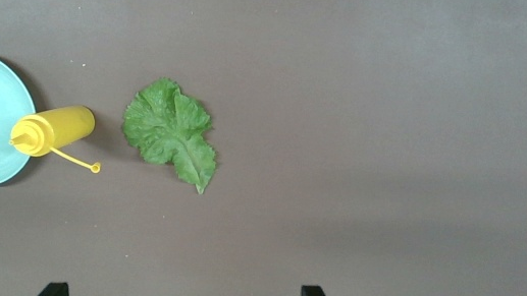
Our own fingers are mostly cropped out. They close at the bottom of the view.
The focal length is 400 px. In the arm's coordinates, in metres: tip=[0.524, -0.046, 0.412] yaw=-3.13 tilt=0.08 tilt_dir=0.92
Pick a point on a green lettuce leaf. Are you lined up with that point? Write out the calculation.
Green lettuce leaf: pixel (165, 121)
Spot straight below the gripper: (218, 141)
Gap right in the picture: about -0.074 m
Gap up in the picture: about 0.031 m
Picture right, in the arm's axes = (cos(yaw), sin(yaw)) = (cos(-3.13), sin(-3.13)) = (-1.000, -0.012)
Picture up, in the arm's axes = (-sin(yaw), cos(yaw)) = (0.012, -1.000)
Move = gap right * picture right + gap up * picture up = -0.074 * (-1.000, -0.012) + 0.031 * (0.012, -1.000) = (0.074, -0.030) m
New position = tip + move = (0.524, -0.046) + (0.074, -0.030) = (0.598, -0.076) m
Length of the move = sqrt(0.074^2 + (-0.030)^2) = 0.080 m
Lined up (within 0.02 m)? 0.080 >= 0.02, so no
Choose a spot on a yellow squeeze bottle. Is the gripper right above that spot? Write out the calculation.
Yellow squeeze bottle: pixel (41, 133)
Spot straight below the gripper: (218, 141)
Gap right in the picture: about -0.188 m
Gap up in the picture: about 0.033 m
Picture right, in the arm's axes = (cos(yaw), sin(yaw)) = (cos(-3.13), sin(-3.13)) = (-1.000, -0.012)
Picture up, in the arm's axes = (-sin(yaw), cos(yaw)) = (0.012, -1.000)
Move = gap right * picture right + gap up * picture up = -0.188 * (-1.000, -0.012) + 0.033 * (0.012, -1.000) = (0.188, -0.031) m
New position = tip + move = (0.524, -0.046) + (0.188, -0.031) = (0.712, -0.077) m
Length of the move = sqrt(0.188^2 + (-0.031)^2) = 0.191 m
Lined up (within 0.02 m)? 0.191 >= 0.02, so no
